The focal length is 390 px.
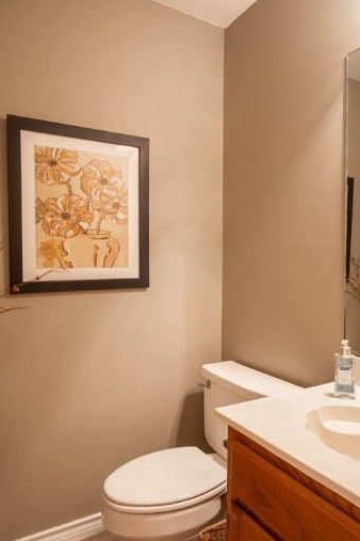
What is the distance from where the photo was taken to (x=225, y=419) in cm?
104

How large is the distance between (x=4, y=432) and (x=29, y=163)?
1.11 m

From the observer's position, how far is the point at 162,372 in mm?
1961

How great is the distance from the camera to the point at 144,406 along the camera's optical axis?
1915 millimetres

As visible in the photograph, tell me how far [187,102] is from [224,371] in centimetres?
134

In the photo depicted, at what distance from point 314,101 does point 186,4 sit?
2.83 feet

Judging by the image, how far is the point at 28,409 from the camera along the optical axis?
5.43 ft

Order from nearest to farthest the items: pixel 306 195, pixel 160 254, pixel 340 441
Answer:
pixel 340 441 < pixel 306 195 < pixel 160 254

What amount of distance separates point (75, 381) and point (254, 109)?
1518 millimetres

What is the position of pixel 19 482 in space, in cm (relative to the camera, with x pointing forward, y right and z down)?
(164, -69, 91)

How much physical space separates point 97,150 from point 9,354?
952mm

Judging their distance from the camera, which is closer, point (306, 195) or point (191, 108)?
point (306, 195)

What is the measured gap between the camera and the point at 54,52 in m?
1.73

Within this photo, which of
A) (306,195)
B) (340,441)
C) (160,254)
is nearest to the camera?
(340,441)

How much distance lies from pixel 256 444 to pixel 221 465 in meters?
0.72

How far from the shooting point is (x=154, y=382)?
1.94 m

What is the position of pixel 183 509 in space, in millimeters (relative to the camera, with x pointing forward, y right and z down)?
(1305, 13, 835)

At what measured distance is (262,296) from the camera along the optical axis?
6.01 ft

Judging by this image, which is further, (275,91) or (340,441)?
(275,91)

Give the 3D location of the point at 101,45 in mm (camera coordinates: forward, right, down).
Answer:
(1825, -343, -987)

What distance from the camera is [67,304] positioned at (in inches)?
68.6

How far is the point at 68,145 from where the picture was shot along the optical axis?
68.1 inches

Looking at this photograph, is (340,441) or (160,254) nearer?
(340,441)
